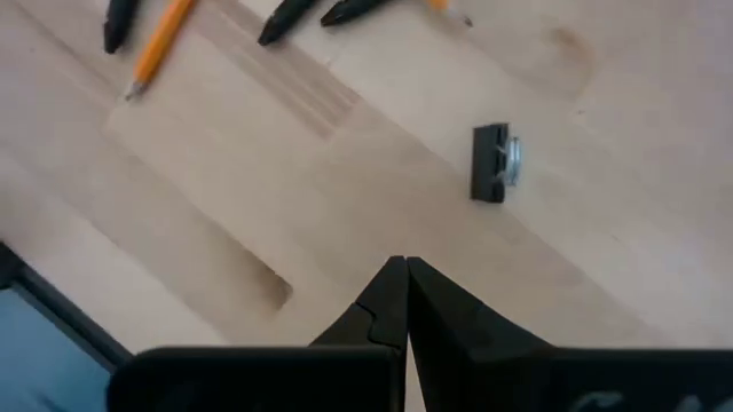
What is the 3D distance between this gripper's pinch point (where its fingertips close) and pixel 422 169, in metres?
0.076

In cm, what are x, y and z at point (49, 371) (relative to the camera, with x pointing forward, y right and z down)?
(20.7, -17.9, 9.2)

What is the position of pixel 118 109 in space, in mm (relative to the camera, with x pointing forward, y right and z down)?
(187, -127, -50)

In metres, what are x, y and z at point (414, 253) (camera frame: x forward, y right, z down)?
(0.179, 0.022, 0.022)

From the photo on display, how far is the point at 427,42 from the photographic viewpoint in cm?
16.8

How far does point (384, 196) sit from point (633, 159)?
11.3cm

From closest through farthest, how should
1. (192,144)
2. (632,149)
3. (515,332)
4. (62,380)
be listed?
(515,332), (632,149), (192,144), (62,380)

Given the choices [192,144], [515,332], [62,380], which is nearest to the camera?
[515,332]

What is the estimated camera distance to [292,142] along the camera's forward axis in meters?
0.179

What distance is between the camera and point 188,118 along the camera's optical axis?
184 mm

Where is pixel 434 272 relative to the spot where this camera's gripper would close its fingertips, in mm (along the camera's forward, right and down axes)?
(-18, 6, -2)

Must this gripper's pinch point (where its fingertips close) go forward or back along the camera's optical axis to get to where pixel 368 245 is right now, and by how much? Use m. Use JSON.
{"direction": "forward", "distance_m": 0.072}

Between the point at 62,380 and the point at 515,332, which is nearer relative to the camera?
the point at 515,332

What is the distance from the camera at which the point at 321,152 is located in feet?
0.586

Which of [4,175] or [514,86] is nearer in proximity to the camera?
[514,86]

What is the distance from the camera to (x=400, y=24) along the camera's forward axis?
0.169 m

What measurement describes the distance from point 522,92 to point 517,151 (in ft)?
0.088

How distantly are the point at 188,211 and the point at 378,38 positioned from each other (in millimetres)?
127

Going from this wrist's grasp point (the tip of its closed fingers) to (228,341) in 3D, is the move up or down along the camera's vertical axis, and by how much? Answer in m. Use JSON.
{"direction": "down", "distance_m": 0.052}

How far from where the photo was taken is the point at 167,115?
0.185m

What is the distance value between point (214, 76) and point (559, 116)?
6.44 inches

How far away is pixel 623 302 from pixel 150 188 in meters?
0.238

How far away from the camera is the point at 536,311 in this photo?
0.575ft

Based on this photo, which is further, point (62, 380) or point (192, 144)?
point (62, 380)

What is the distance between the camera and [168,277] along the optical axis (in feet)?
0.635

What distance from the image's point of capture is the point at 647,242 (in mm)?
167
